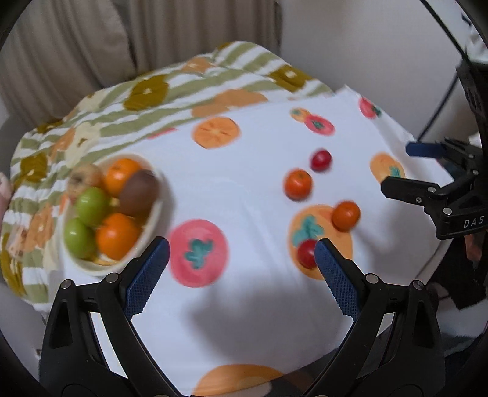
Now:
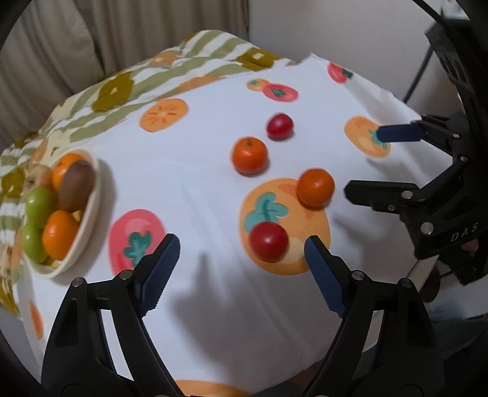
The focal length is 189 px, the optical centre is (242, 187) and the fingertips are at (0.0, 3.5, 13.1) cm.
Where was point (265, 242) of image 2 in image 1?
[308, 254]
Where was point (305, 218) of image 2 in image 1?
[336, 237]
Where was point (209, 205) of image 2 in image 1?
[264, 222]
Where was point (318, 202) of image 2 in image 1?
[347, 226]
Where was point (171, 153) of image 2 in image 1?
[228, 173]
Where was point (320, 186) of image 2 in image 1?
[351, 215]
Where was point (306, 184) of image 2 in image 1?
[340, 213]
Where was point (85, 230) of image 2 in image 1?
[149, 234]
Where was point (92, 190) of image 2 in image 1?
[155, 198]
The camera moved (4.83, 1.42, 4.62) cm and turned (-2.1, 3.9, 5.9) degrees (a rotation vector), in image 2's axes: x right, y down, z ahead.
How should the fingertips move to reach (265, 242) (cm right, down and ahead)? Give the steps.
Same point in image 1: (308, 254)
Lens distortion: too large to triangulate
Depth ~ 14.1 cm
Right of the camera = (x - centre x) * depth / focal length = (265 - 242) * 14.1 / 189 = 1.7 cm
Down from the camera = (y - centre y) * depth / focal length = (242 - 187) * 14.1 / 189 = 4.1 cm
Offset = (right, down, depth) - fingertips = (1.7, 4.1, 14.1) - (0.0, 3.5, 13.1) = (1.7, 0.6, 1.0) cm
Would closing now pinch that exact spot? maybe
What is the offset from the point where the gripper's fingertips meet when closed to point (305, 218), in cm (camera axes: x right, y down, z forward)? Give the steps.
Same point in image 1: (336, 237)
Lens distortion: too large to triangulate
Depth ~ 17.3 cm
Right of the camera ~ 6.1 cm
Down from the camera ~ 3.0 cm
Offset = (right, down, depth) - fingertips = (6.1, 3.0, 17.3) - (0.0, 3.5, 13.1) = (6.1, -0.5, 4.2) cm
Would closing now pinch that exact spot? no
